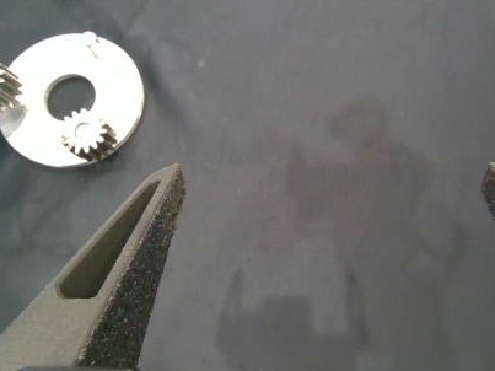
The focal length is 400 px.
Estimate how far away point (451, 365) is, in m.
0.352
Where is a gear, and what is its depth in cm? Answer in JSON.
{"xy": [87, 136], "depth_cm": 35.9}
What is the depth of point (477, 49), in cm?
42.0
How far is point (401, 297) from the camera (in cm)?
36.3
